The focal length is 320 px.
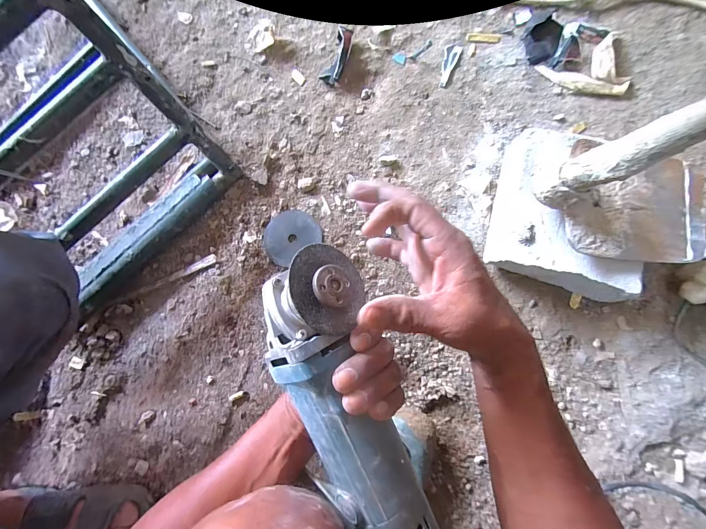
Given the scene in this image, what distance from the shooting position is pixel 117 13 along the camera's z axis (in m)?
0.61

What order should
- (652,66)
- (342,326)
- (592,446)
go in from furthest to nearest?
(652,66) > (592,446) > (342,326)

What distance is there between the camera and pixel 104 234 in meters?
0.60

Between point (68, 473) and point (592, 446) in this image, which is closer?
point (592, 446)

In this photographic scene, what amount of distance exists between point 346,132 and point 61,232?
1.535 feet

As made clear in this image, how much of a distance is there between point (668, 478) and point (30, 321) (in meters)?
0.85

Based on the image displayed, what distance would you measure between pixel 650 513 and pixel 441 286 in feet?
1.83

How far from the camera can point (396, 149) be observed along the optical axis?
0.57 metres

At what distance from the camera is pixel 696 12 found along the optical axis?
0.54m

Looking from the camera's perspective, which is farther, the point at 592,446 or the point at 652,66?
the point at 652,66

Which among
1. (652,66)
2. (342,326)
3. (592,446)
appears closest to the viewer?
(342,326)

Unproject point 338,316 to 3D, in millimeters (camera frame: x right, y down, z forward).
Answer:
(-10, 36, 225)

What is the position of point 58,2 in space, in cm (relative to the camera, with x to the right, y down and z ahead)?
(-30.3, -27.0, 33.3)

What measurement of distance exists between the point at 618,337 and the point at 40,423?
0.99 m

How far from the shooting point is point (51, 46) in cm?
62.2

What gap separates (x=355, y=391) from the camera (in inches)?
8.91

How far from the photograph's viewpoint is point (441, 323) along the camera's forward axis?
0.21 meters

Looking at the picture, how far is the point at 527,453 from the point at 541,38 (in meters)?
0.64

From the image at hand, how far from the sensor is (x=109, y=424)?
0.56 m

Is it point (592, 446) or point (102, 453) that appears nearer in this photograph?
point (592, 446)

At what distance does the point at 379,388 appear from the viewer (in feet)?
0.77

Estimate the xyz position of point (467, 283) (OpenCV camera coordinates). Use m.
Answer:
(0.076, 0.013, 0.216)

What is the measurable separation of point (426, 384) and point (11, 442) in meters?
0.73
